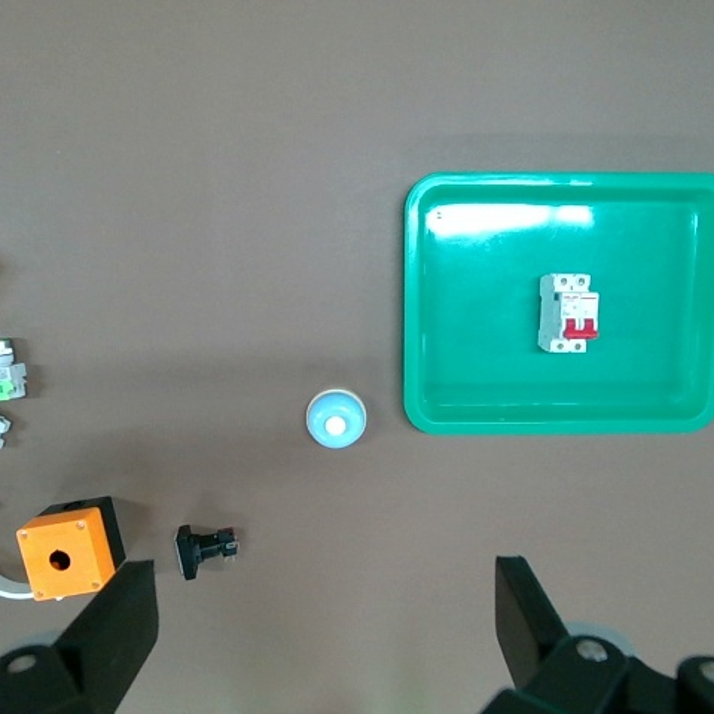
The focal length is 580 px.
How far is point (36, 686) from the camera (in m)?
0.096
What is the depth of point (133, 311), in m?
0.602
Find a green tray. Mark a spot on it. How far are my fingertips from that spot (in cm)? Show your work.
Where the fingertips would meet: pixel (325, 568), depth ≈ 16.4 cm
Green tray: pixel (568, 183), depth ≈ 56.3 cm
Forward = object depth - fingertip depth = 56.3 - 16.4 = 39.9 cm
Right of the fingertips ≈ 21.2 cm
Down from the fingertips ≈ -23.2 cm
Total distance = √(forward² + right² + down²) = √(39.9² + 21.2² + (-23.2)²) = 50.8 cm
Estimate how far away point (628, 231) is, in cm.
59.4
